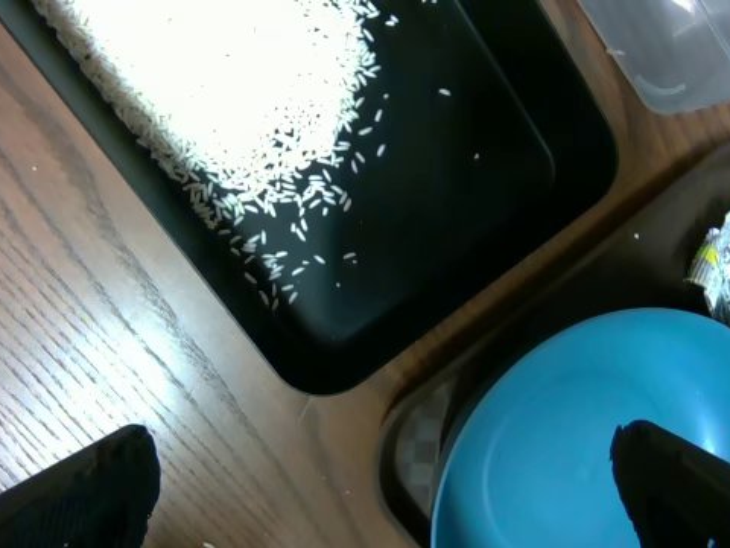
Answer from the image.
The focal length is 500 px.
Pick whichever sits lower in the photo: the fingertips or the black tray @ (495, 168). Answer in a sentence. The fingertips are lower in the photo.
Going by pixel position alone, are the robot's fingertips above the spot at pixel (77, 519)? Yes.
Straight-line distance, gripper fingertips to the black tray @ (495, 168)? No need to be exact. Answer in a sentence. From the fingertips, the distance to the black tray @ (495, 168) comes to 0.19 m.
